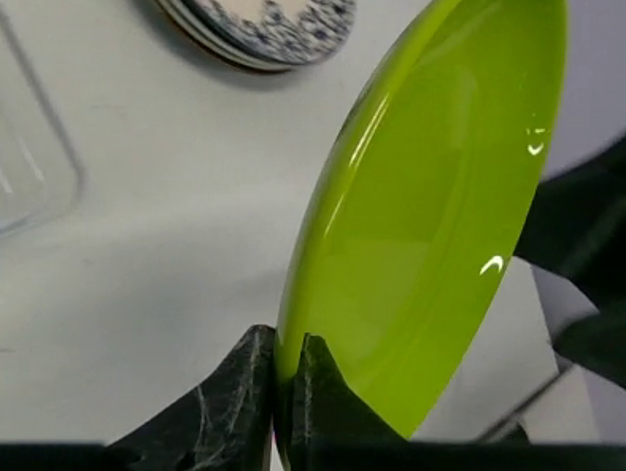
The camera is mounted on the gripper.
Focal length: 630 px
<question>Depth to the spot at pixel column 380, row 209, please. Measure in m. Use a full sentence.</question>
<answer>In camera coordinates, the spot at pixel column 380, row 209 has a depth of 0.185 meters.</answer>
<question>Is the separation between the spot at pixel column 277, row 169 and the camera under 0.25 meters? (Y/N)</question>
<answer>N</answer>
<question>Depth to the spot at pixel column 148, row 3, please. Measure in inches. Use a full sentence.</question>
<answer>The spot at pixel column 148, row 3 lies at roughly 19.4 inches from the camera.</answer>
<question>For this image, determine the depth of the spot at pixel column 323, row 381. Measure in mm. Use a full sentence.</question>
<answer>The spot at pixel column 323, row 381 has a depth from the camera of 106 millimeters.</answer>
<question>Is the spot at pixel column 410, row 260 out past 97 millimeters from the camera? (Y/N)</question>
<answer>Y</answer>
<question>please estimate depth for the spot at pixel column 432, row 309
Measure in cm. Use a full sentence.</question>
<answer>Seen from the camera, the spot at pixel column 432, row 309 lies at a depth of 22.1 centimeters.</answer>
